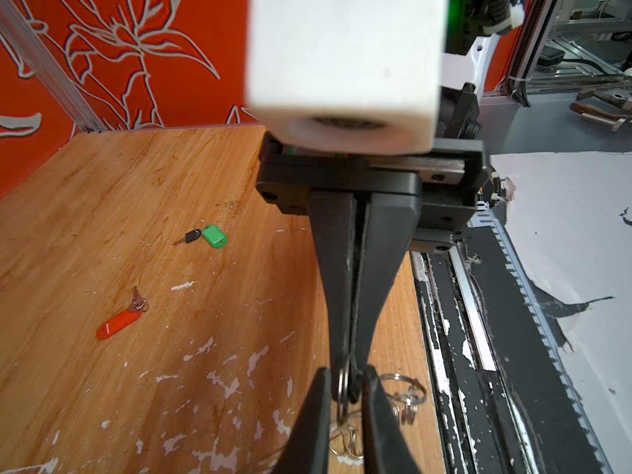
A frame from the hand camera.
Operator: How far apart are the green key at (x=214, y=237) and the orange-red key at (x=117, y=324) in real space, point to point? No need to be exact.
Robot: 6 in
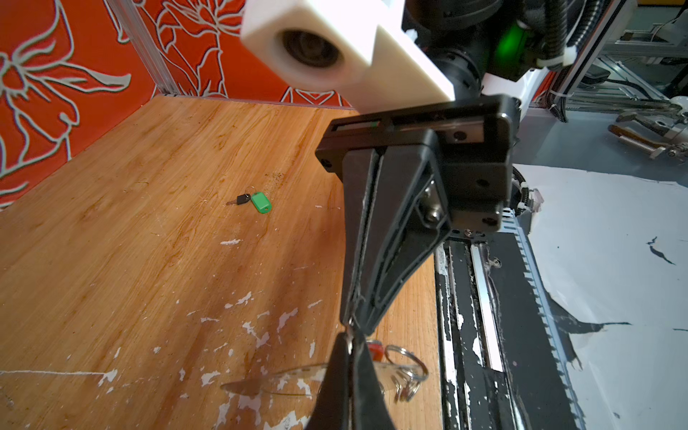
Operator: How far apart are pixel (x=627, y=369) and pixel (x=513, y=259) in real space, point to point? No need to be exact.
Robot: 5 in
